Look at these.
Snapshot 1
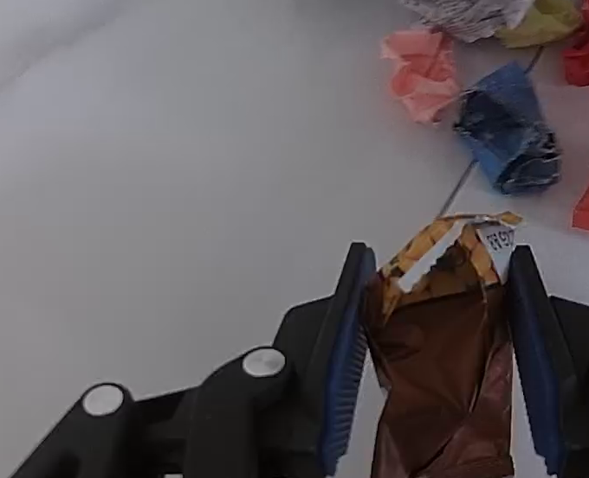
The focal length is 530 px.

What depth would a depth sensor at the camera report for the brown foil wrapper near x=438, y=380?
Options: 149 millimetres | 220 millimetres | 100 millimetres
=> 100 millimetres
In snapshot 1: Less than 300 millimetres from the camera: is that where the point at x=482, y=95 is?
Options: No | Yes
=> Yes
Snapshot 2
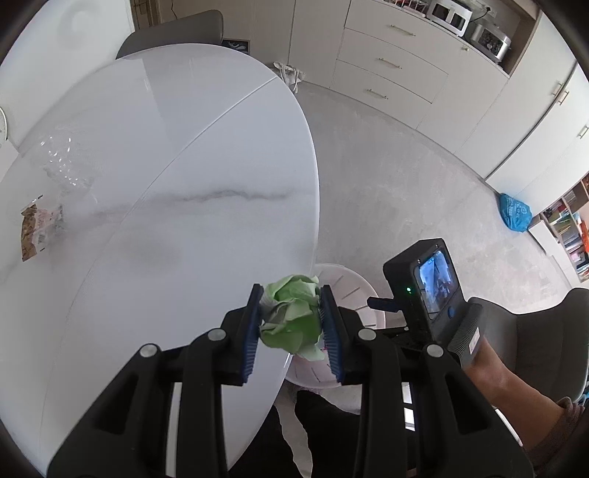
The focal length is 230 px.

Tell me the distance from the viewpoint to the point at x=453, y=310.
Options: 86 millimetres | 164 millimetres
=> 164 millimetres
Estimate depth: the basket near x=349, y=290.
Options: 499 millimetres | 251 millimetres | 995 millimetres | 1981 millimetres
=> 499 millimetres
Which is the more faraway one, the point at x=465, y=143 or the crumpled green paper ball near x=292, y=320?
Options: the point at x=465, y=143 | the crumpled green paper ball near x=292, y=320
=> the point at x=465, y=143
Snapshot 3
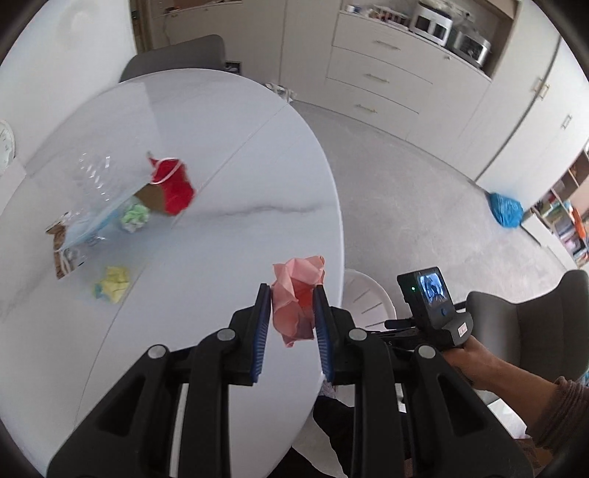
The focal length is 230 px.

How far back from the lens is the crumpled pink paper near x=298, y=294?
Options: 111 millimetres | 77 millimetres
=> 111 millimetres
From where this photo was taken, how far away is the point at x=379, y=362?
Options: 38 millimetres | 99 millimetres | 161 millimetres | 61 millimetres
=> 61 millimetres
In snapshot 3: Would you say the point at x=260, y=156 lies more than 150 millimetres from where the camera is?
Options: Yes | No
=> Yes
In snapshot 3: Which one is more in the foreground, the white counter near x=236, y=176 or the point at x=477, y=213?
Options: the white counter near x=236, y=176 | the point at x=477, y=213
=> the white counter near x=236, y=176
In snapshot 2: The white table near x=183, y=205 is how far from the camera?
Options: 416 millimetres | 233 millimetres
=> 233 millimetres
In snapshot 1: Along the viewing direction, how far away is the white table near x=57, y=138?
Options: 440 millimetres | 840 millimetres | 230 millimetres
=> 230 millimetres
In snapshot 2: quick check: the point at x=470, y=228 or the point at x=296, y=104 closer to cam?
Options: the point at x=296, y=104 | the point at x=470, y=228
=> the point at x=296, y=104
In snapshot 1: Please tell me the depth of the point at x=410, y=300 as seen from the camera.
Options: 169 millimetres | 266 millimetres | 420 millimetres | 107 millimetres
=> 107 millimetres
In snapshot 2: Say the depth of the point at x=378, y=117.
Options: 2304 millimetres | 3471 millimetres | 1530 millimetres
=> 1530 millimetres
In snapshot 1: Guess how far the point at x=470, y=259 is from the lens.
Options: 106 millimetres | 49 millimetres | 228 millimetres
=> 106 millimetres
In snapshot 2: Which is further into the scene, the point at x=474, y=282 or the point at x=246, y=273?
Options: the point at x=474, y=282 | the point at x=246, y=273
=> the point at x=474, y=282
